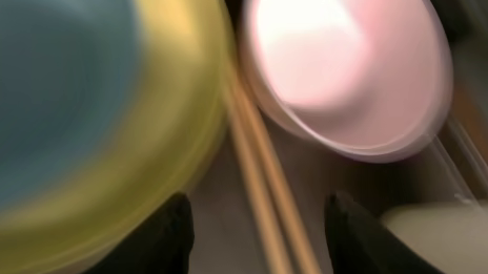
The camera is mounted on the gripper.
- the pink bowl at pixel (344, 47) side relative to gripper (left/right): right
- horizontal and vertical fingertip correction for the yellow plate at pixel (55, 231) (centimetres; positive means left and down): 8.0, 3.9
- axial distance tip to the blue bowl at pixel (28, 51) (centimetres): 7.6
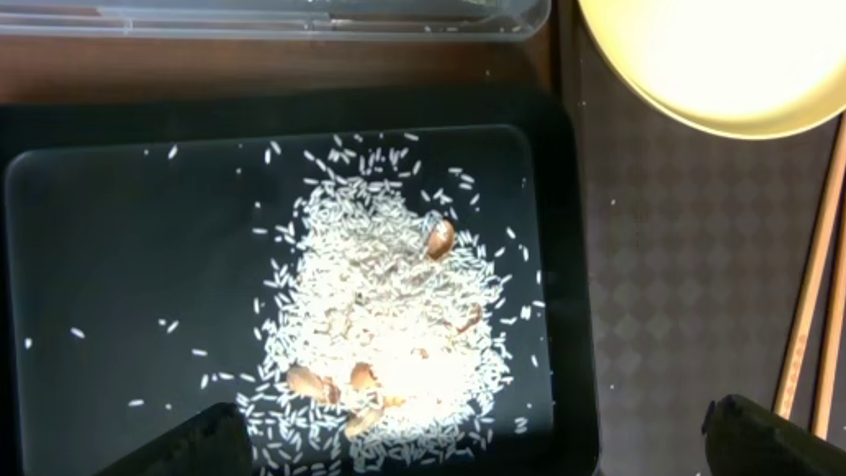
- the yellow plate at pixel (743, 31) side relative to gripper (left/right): right
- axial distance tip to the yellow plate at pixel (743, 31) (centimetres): 23.8
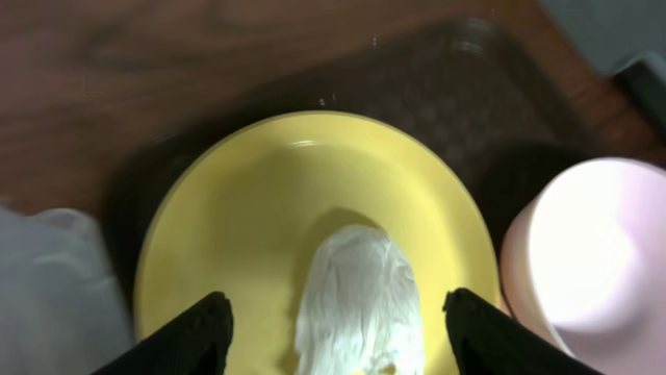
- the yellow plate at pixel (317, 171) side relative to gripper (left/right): left
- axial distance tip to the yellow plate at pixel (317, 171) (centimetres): 12.5
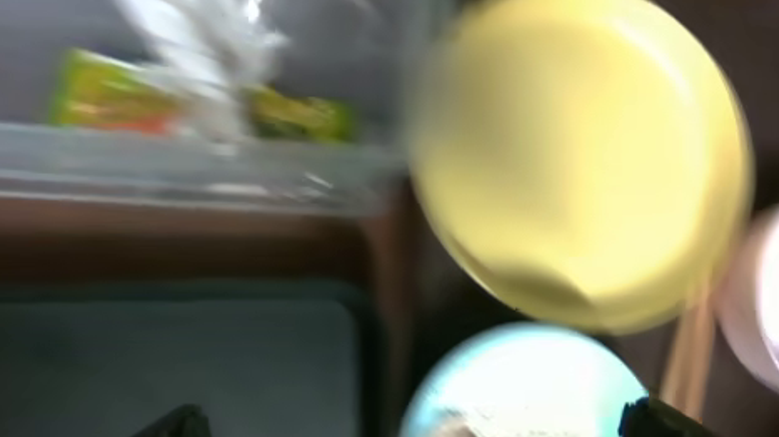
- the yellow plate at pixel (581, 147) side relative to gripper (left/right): right
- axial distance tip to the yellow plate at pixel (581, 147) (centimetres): 22.1
